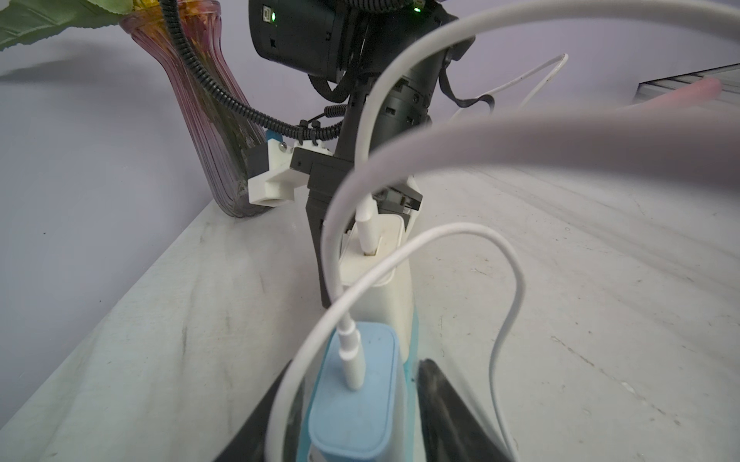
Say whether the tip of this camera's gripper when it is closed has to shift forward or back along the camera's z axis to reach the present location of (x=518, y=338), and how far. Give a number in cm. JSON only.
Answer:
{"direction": "forward", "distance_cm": 6.6}

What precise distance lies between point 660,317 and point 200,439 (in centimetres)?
28.4

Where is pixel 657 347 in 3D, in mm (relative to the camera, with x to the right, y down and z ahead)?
(161, 62, 143)

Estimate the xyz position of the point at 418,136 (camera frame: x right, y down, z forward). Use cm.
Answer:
(0.8, -1.3, 4.1)

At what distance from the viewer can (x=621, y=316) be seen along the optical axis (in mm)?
158

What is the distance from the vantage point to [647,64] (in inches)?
16.72

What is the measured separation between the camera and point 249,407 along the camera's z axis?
165 millimetres

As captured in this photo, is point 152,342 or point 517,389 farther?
point 152,342

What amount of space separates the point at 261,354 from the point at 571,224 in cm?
27.3

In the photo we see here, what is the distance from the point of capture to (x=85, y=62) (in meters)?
0.295

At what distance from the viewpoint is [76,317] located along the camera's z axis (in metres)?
0.255

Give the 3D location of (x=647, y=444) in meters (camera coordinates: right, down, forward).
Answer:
(0.126, 0.090, 0.115)

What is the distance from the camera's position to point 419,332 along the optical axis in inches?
7.04

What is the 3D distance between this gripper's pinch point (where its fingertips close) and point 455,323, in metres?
0.104

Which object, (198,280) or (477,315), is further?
(198,280)

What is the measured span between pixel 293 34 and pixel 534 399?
0.761 ft

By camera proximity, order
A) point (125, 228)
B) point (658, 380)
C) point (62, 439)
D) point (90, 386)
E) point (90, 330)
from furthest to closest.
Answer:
point (125, 228)
point (90, 330)
point (90, 386)
point (62, 439)
point (658, 380)

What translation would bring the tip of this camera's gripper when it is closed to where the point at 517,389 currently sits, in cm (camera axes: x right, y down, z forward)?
(8.3, 3.2, 4.6)

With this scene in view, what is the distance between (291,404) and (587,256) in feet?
0.745

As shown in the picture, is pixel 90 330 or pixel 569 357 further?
pixel 90 330

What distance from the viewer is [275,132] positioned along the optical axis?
0.187 metres

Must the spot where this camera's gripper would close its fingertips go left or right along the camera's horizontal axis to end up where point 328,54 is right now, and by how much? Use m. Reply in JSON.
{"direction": "left", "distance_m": 0.022}

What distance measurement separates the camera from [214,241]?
0.329 metres

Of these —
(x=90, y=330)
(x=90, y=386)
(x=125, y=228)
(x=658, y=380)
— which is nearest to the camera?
(x=658, y=380)

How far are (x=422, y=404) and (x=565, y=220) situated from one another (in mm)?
224

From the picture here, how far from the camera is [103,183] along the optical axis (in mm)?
295

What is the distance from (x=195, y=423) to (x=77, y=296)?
0.208 meters
